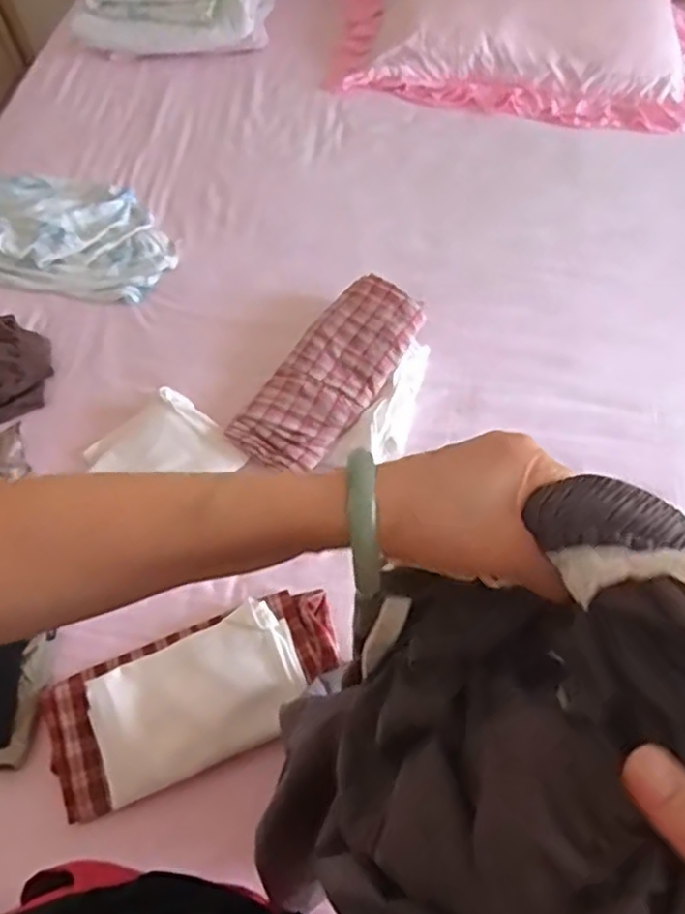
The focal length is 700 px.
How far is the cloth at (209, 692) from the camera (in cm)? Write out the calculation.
Edge pixels: (96, 745), (296, 651)
True size ≈ 27.2 cm
Size in the image = √((296 − 96)² + (745 − 651)²) = 221 px
Depth = focal length × true size ÷ size in the image = 700 × 27.2 ÷ 221 = 86.2 cm
